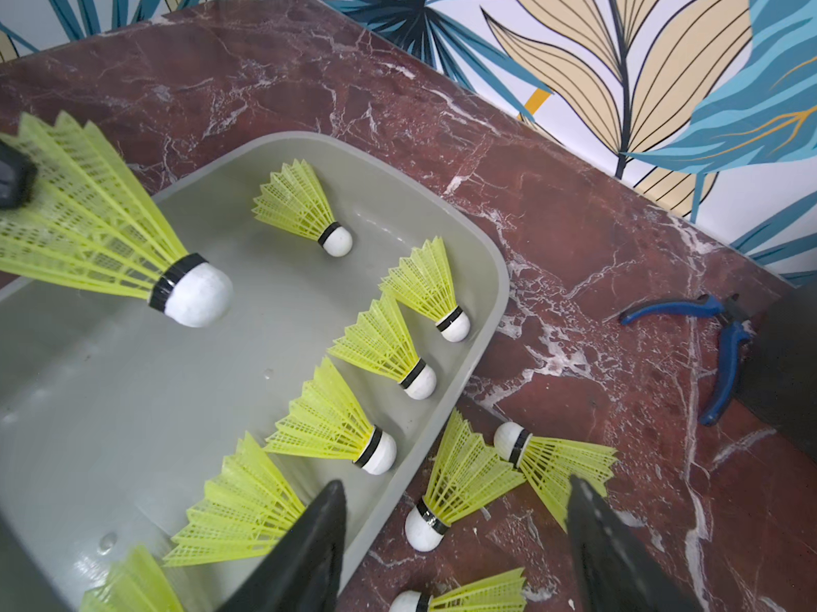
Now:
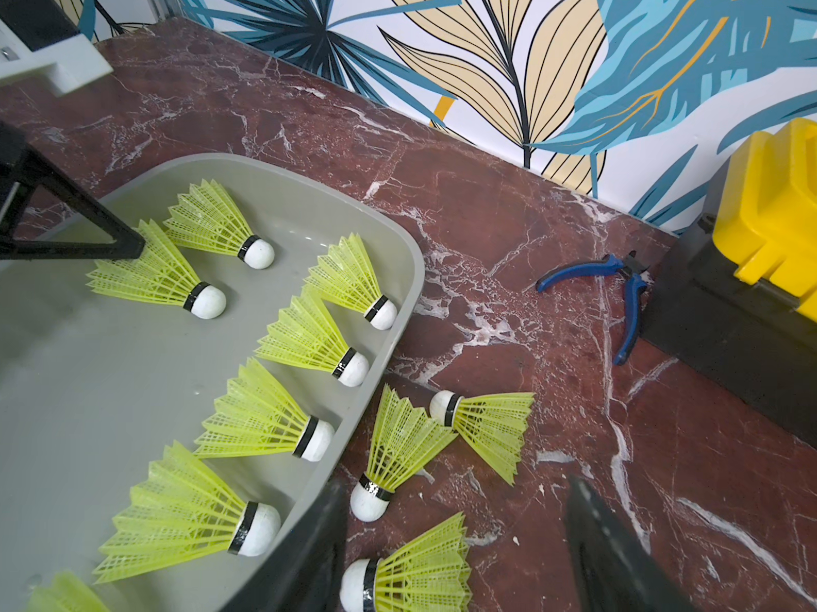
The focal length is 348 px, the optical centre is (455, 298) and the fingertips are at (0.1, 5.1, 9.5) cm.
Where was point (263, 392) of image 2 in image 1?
[334, 397]
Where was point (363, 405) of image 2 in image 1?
[436, 435]
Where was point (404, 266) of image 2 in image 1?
[484, 278]
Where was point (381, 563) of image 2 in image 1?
[434, 601]
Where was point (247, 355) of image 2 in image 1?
[321, 353]
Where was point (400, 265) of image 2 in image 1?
[478, 275]
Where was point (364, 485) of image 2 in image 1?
[421, 511]
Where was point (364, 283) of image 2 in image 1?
[442, 291]
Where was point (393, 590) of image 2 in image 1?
out of view
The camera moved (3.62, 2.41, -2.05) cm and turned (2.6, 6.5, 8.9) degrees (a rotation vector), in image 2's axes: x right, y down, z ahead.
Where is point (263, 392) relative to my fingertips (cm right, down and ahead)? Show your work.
In image 1: (334, 397)
Lens distortion: small
With the camera's turn undone = (334, 397) rotated by (-2.6, -6.5, -8.9) degrees = (305, 441)
Disparity in y = 441 - 392 = 49 px
Pixels from centre = 441 - 298 = 143 px
Depth = (focal length · move down - pixels from centre · move ahead) / disparity = (348 · 2.41 - 143 · (-2.05)) / 49 = (838.68 - (-293.15)) / 49 = 1131.83 / 49 = 23.1 cm
Right of the camera ≈ -12.7 cm
Down from the camera ≈ 5.8 cm
Offset = (right, down, depth) - fingertips = (-12.7, 5.8, 23.1) - (0.1, 5.1, 9.5) = (-12.8, 0.7, 13.6) cm
Would closing now pinch that exact spot? no
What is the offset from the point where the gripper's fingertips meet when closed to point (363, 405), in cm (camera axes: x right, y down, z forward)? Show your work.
In image 1: (436, 435)
Lens distortion: small
With the camera's turn undone = (436, 435) rotated by (-2.6, -6.5, -8.9) degrees = (419, 459)
Disparity in x = 419 - 363 = 56 px
Pixels from centre = 419 - 455 = -36 px
Depth = (focal length · move right - pixels from centre · move ahead) / disparity = (348 · 3.62 - (-36) · (-2.05)) / 56 = (1259.76 - 73.8) / 56 = 1185.96 / 56 = 21.2 cm
Right of the camera ≈ -5.6 cm
Down from the camera ≈ 6.0 cm
Offset = (right, down, depth) - fingertips = (-5.6, 6.0, 21.2) - (0.1, 5.1, 9.5) = (-5.7, 0.9, 11.7) cm
Would closing now pinch that exact spot? no
